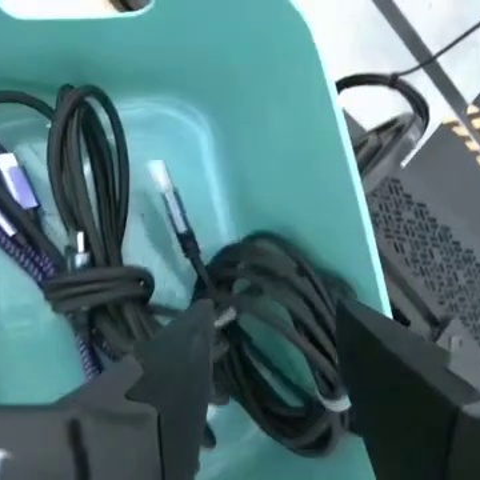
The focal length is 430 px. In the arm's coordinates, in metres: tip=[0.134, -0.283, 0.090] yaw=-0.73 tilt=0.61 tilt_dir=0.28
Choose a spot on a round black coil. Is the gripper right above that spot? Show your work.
Round black coil: at (284, 320)
Spot straight below the gripper: (182, 312)
Gap right in the picture ≈ 0.023 m
Gap up in the picture ≈ -0.002 m
Picture right, in the arm's axes = (cos(yaw), sin(yaw)) = (cos(-0.73), sin(-0.73)) = (0.745, -0.667)
Picture up, in the arm's axes = (-sin(yaw), cos(yaw)) = (0.667, 0.745)
Move = gap right * picture right + gap up * picture up = 0.023 * (0.745, -0.667) + (-0.002) * (0.667, 0.745) = (0.016, -0.017) m
New position = tip + move = (0.134, -0.283) + (0.016, -0.017) = (0.150, -0.300) m
Distance to move = sqrt(0.016^2 + (-0.017)^2) = 0.023 m
Lined up (within 0.02 m)? 0.023 >= 0.02, so no
